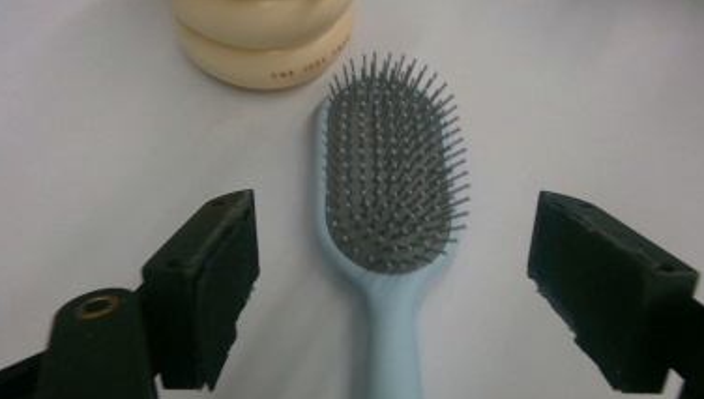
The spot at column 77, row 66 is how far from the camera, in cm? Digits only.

22.8

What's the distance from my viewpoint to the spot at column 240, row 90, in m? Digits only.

0.233

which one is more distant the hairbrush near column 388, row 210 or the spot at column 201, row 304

hairbrush near column 388, row 210

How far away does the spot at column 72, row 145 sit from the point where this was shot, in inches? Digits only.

8.3

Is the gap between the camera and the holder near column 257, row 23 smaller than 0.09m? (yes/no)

no

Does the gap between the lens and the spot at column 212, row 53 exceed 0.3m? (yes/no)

no

